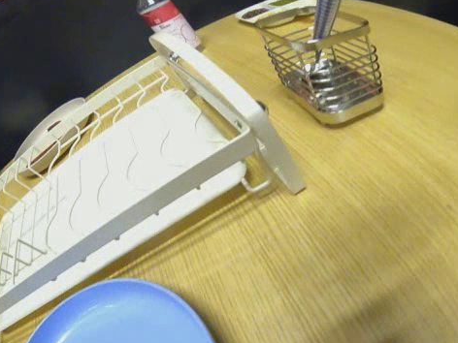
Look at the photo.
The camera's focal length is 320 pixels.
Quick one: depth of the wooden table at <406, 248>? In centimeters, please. 15.6
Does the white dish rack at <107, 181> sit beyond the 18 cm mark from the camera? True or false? true
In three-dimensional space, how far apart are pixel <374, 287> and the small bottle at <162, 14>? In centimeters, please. 50.3
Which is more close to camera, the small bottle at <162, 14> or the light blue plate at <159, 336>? light blue plate
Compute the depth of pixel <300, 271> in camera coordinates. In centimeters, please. 17.1
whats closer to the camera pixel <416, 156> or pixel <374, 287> pixel <374, 287>
